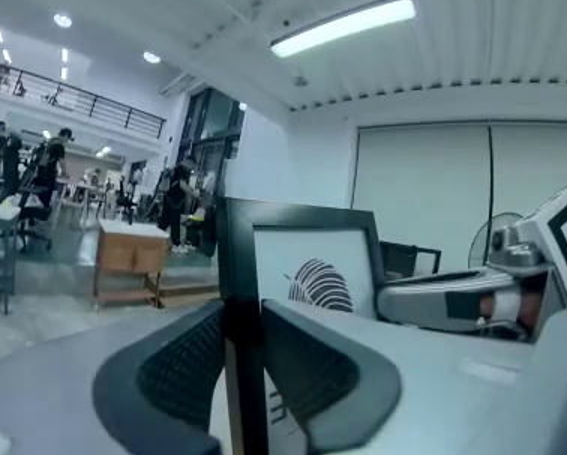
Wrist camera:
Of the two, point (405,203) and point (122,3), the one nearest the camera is point (122,3).
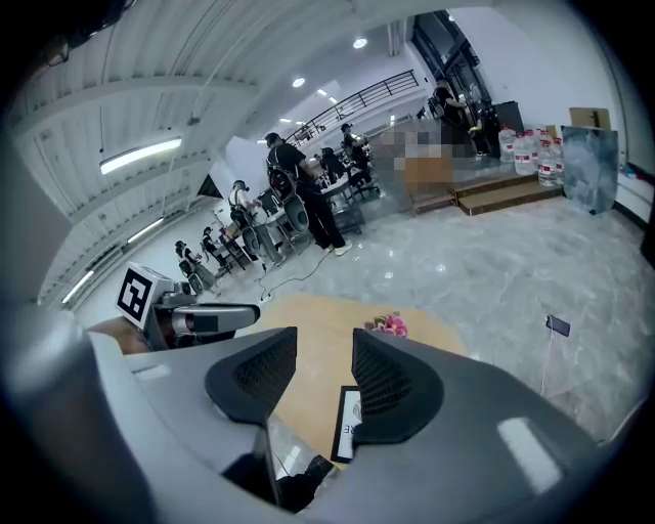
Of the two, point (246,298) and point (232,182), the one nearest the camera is point (246,298).
